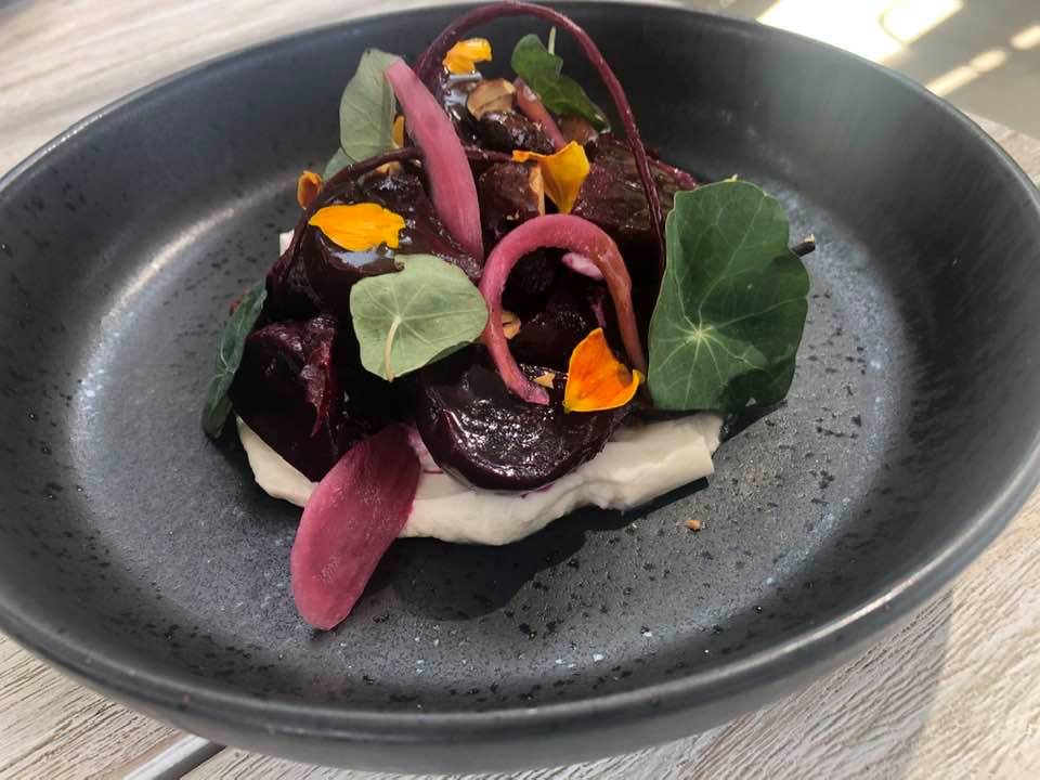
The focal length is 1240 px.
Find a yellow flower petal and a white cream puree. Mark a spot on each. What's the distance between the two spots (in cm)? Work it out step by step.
Yellow flower petal: pixel (359, 225), depth ≈ 25.4 cm
White cream puree: pixel (531, 511), depth ≈ 25.0 cm
Gap across the image ≈ 6.8 cm
Depth gap = 25.4 − 25.0 = 0.4 cm
Total distance = √(gap across the image² + depth gap²) = √(6.8² + 0.4²) = 6.8 cm
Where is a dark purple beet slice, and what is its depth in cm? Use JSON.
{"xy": [345, 267], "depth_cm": 25.1}
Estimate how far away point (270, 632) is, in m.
0.236
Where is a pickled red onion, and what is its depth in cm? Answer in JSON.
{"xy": [440, 157], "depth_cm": 26.3}
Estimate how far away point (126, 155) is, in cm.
31.7
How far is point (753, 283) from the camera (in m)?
0.260
